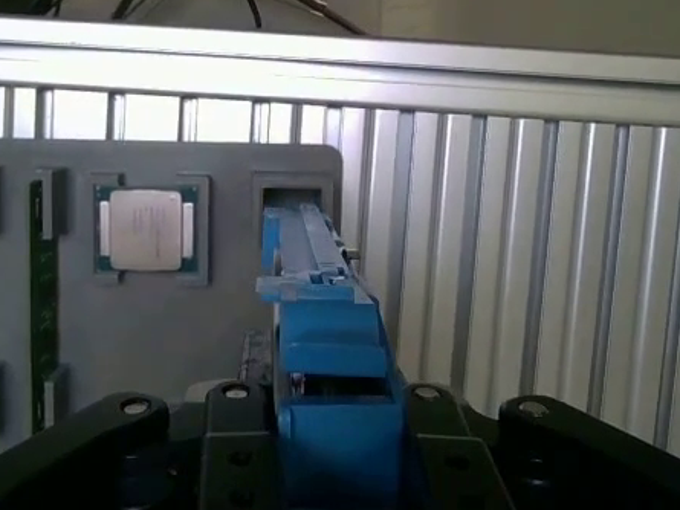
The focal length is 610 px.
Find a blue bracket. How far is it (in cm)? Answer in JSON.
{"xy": [338, 379], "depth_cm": 11.7}
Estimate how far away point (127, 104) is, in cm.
32.8
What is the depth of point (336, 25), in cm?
108.1
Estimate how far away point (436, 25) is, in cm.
112.7
